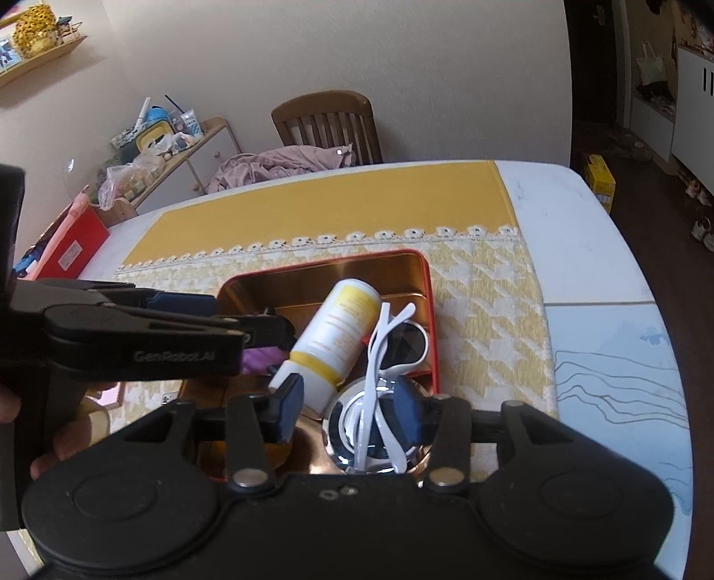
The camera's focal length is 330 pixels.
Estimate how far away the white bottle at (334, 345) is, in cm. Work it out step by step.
Actual span ≈ 4.3 cm
Edges: (306, 327), (356, 359)
Span in the image = √((356 − 306)² + (359 − 327)²) = 59 px
Depth = focal length × actual span ÷ span in the image = 330 × 4.3 ÷ 59 = 24.1 cm
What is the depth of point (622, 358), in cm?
20.2
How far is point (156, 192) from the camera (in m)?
0.82
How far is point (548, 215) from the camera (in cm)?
32.8
